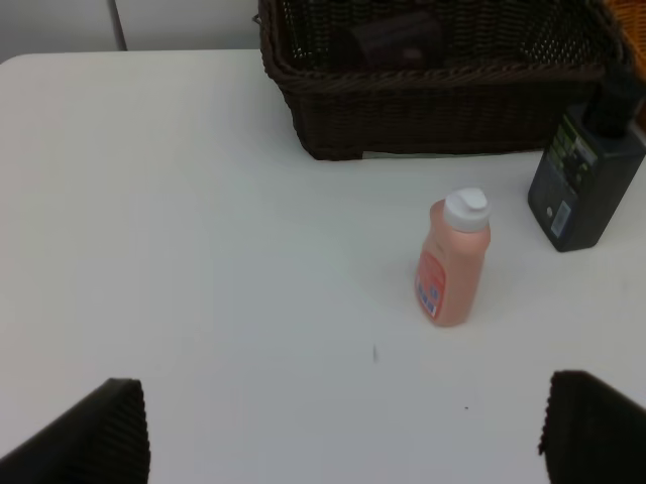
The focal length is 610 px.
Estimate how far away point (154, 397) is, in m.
0.41
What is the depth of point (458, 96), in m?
0.50
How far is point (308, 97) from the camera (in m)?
0.49
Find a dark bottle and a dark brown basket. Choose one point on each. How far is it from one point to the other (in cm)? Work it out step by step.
Dark bottle: pixel (593, 156), depth ≈ 42.7 cm
Dark brown basket: pixel (546, 54), depth ≈ 64.3 cm
Gap across the image ≈ 14.2 cm
Depth gap = 64.3 - 42.7 = 21.6 cm
Distance = sqrt(gap across the image^2 + depth gap^2) = sqrt(14.2^2 + 21.6^2) = 25.8 cm
